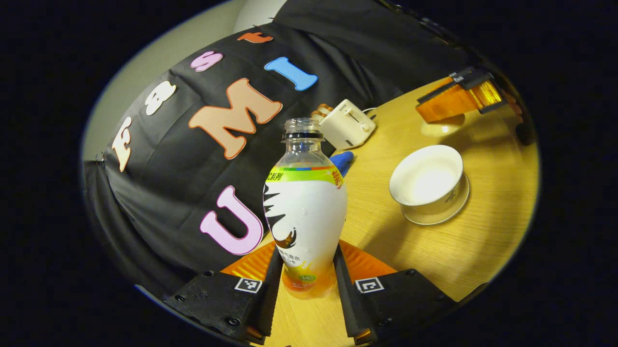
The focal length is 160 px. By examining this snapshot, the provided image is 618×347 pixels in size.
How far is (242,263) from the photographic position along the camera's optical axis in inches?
3.60

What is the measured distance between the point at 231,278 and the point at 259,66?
0.952 m

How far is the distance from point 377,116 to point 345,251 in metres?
0.694

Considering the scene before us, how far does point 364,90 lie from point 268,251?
0.903 metres

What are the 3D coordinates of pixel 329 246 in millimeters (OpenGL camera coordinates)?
(16, -58, -101)

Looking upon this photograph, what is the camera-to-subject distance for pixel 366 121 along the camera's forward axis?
0.457 metres

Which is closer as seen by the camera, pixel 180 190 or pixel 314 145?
pixel 314 145

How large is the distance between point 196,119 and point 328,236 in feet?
2.502

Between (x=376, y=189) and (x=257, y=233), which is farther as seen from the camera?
(x=257, y=233)

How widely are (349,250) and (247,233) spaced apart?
61.2 cm

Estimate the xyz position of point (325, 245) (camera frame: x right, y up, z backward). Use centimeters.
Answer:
(1.2, -5.4, -9.7)

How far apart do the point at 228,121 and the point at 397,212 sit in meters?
0.694

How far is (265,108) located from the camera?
0.622 metres

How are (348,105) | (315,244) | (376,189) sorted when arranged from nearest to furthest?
(315,244)
(376,189)
(348,105)

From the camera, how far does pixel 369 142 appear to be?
0.464m

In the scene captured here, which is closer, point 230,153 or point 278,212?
point 278,212

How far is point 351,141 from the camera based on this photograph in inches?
19.11

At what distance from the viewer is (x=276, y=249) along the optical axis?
0.118 meters

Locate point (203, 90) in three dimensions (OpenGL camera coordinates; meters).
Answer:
(-0.525, 0.496, -0.535)

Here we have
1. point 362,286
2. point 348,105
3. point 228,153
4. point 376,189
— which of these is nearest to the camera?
point 362,286

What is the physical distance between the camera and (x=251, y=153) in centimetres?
61.4

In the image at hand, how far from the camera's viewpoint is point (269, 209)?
9.6 centimetres

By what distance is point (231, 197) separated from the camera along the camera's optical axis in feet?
1.947
